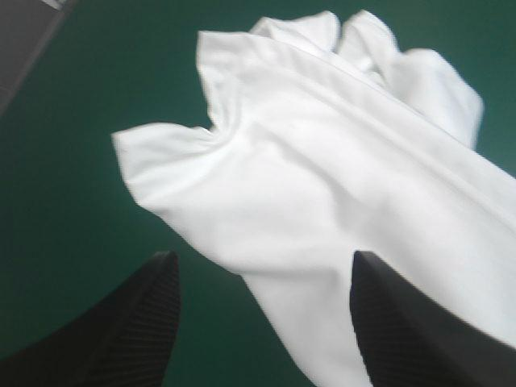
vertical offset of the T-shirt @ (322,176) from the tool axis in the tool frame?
24 mm down
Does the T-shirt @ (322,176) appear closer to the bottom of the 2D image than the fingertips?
no
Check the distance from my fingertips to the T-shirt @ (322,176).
158 mm
